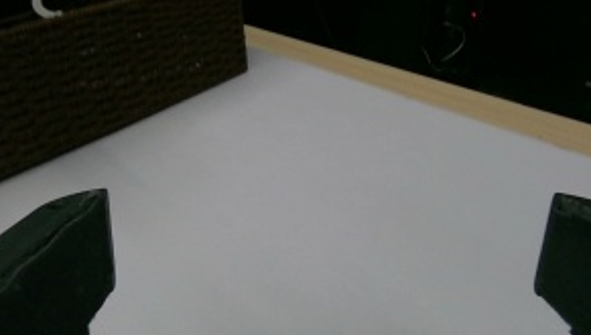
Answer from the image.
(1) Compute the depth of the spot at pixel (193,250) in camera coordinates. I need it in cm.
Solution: 31.7 centimeters.
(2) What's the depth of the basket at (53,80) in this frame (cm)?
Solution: 38.8 centimeters.
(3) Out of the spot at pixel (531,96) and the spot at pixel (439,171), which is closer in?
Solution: The spot at pixel (439,171).
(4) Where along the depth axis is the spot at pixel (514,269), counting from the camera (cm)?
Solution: 29.2 centimeters.
